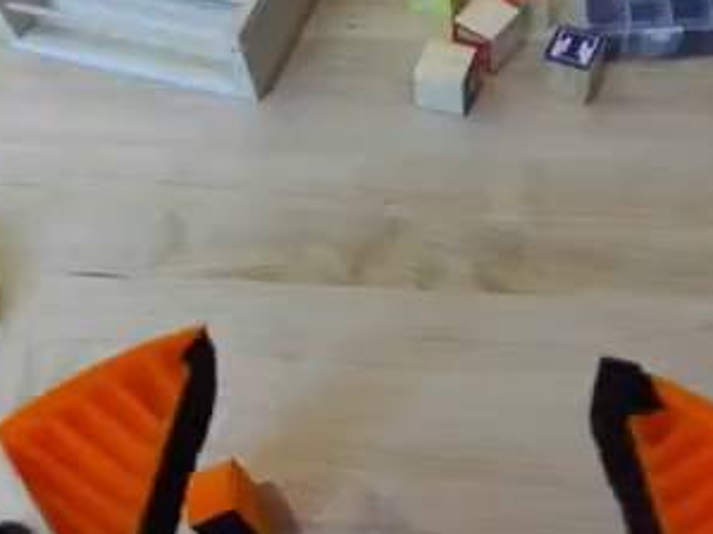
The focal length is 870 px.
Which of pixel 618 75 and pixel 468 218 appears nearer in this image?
pixel 468 218

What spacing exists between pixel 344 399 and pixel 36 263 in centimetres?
20.3

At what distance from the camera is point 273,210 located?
512mm

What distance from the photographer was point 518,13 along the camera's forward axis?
526 mm

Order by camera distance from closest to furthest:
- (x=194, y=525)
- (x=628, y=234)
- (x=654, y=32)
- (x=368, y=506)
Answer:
(x=194, y=525) < (x=368, y=506) < (x=628, y=234) < (x=654, y=32)

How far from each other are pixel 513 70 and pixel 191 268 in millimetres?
230

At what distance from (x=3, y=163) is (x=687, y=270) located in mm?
412

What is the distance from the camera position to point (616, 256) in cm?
46.8

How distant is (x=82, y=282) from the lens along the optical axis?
50.3 cm

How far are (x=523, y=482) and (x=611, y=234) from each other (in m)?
0.149

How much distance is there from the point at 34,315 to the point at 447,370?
23.3cm

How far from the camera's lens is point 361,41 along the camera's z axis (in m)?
0.571

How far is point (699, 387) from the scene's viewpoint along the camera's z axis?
0.425 m

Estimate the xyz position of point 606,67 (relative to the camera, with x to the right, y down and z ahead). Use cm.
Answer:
(15.3, -12.1, 53.3)

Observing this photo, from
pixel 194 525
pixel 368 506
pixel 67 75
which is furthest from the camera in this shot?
pixel 67 75

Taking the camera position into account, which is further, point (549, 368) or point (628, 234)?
point (628, 234)

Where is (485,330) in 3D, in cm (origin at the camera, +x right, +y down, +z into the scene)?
(6.8, 3.3, 45.5)

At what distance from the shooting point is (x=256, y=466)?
1.422 feet

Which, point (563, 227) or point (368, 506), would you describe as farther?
point (563, 227)

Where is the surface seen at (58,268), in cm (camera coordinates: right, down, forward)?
(-17.1, 0.1, 51.0)

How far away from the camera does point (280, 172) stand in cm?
52.5

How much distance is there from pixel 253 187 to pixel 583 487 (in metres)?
0.254

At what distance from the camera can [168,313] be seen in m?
0.485
